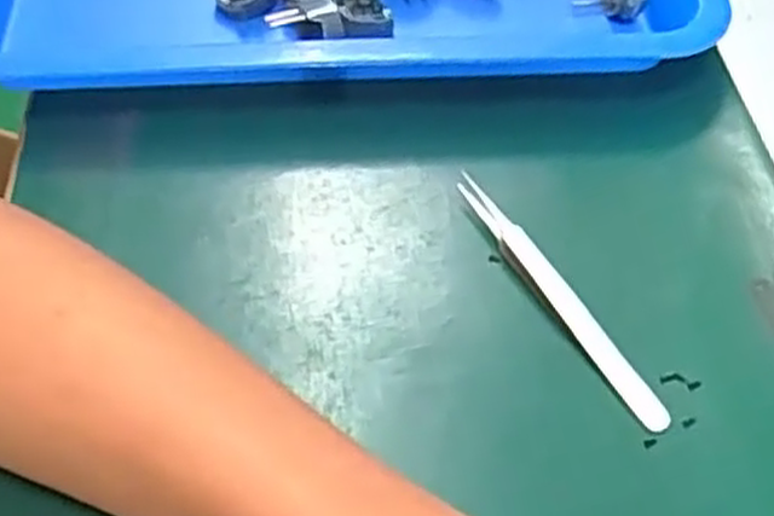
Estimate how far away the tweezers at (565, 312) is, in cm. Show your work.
Opposite edges: (460, 176), (667, 430)
True span parallel to the image plane ≈ 11.4 cm
Span in pixels = √((667 − 460)² + (430 − 176)²) = 328 px
Focal length ≈ 940 px
Depth = focal length × true span / span in pixels = 940 × 11.4 / 328 = 32.7 cm
